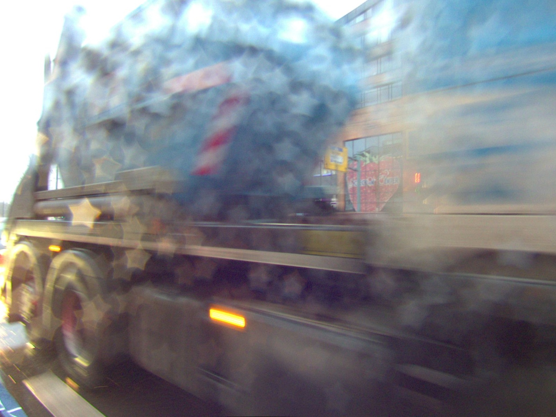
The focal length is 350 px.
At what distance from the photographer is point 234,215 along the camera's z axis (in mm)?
2738

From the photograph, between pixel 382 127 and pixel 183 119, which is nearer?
pixel 382 127

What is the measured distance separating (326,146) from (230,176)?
127cm

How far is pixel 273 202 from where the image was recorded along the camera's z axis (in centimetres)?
349

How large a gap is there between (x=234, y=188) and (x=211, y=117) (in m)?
0.68

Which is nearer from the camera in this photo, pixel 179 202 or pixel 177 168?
pixel 179 202

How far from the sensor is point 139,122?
2.89m

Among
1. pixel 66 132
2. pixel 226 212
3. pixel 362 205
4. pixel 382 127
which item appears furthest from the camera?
pixel 66 132

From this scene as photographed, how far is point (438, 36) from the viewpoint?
1.09 metres

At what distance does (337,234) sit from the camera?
3836 millimetres

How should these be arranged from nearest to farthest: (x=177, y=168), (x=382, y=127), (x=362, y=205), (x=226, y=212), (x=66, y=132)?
(x=382, y=127) → (x=362, y=205) → (x=177, y=168) → (x=226, y=212) → (x=66, y=132)

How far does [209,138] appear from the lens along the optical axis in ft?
7.78

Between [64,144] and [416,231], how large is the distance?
3.86 metres

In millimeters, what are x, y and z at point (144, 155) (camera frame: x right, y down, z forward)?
(-1143, -437, 2907)

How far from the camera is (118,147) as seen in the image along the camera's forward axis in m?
3.14

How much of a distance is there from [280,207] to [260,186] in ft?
2.88

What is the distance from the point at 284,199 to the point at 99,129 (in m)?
1.94

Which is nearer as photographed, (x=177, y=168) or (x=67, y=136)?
(x=177, y=168)

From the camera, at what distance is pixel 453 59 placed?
1067 millimetres

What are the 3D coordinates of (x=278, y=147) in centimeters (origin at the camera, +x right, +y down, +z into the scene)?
(0, -51, 295)

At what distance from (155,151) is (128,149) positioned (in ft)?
1.23

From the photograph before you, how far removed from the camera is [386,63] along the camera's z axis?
52.3 inches

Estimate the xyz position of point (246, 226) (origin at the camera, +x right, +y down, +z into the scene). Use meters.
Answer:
(-0.27, 0.15, 2.88)
